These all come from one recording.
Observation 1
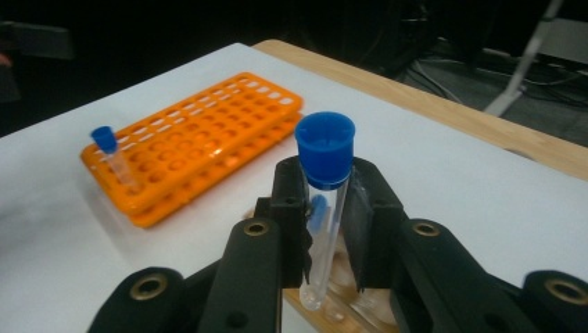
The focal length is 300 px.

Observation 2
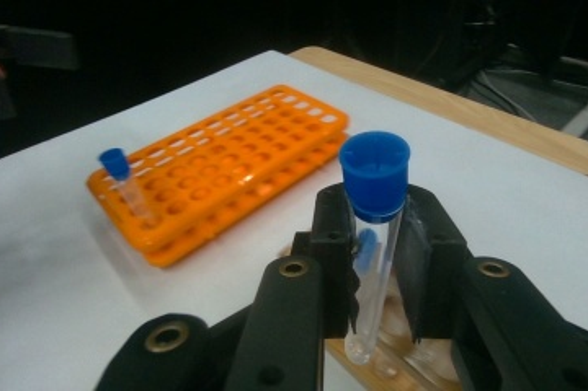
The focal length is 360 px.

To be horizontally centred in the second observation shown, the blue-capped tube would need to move right.
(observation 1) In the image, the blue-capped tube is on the left.
